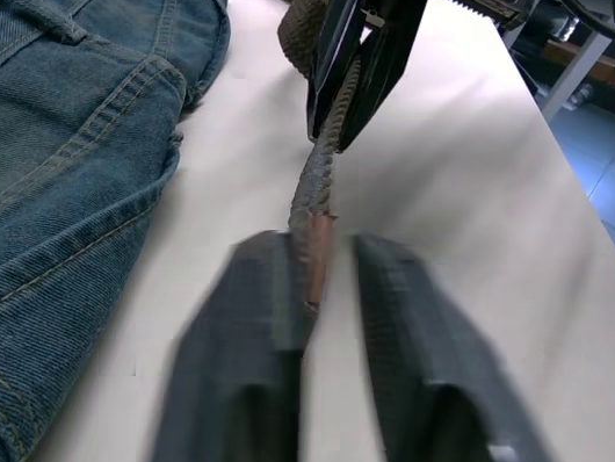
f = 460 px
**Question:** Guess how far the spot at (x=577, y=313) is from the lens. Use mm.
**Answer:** 210 mm

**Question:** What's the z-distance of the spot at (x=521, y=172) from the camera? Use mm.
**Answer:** 295 mm

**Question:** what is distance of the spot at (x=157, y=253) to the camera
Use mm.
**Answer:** 185 mm

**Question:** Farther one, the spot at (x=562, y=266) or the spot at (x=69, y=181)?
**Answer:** the spot at (x=562, y=266)

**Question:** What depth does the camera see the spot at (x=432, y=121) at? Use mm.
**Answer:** 322 mm

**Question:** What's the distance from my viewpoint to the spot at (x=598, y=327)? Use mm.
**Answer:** 206 mm

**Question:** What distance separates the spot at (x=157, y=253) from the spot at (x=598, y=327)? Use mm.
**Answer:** 195 mm

